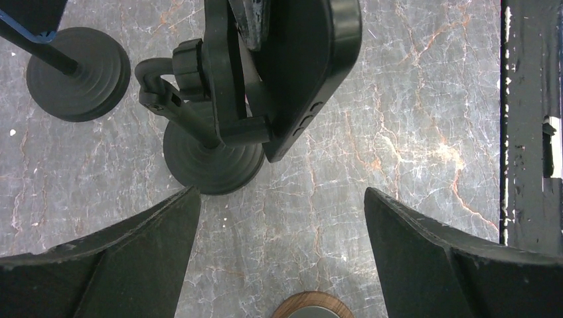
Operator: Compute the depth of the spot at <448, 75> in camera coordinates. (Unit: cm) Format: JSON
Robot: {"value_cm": 32.9}
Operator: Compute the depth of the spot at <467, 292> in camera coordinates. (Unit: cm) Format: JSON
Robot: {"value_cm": 6.5}
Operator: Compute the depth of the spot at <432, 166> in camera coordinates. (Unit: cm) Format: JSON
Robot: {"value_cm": 31.3}
